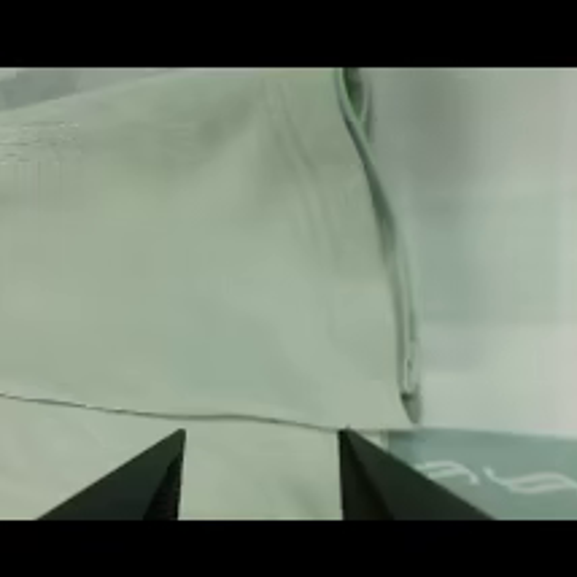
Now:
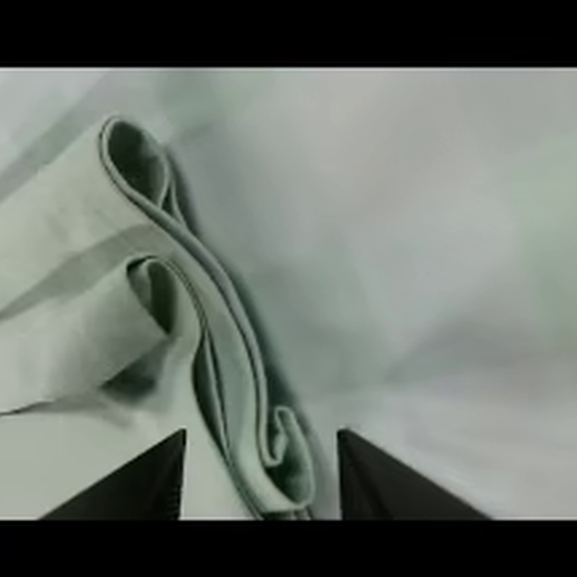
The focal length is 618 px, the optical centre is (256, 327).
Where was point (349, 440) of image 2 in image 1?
on the gripper
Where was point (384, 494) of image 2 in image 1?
on the gripper
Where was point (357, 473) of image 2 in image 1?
on the gripper
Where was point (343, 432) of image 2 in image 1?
on the gripper
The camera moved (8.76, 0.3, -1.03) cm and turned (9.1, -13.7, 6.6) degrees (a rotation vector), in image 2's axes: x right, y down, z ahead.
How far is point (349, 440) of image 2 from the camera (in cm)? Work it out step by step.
Same point in image 1: it moves with the camera, so can't triangulate
Estimated depth ≈ 18.4 cm
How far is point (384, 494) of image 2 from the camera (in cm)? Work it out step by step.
Same point in image 1: it moves with the camera, so can't triangulate
Estimated depth ≈ 14.8 cm
